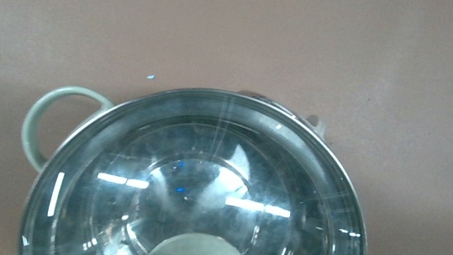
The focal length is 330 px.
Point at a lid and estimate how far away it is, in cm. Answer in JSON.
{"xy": [219, 163], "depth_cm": 31.3}
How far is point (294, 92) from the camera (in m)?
0.345
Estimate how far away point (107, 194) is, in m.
0.272
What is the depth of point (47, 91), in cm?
33.7
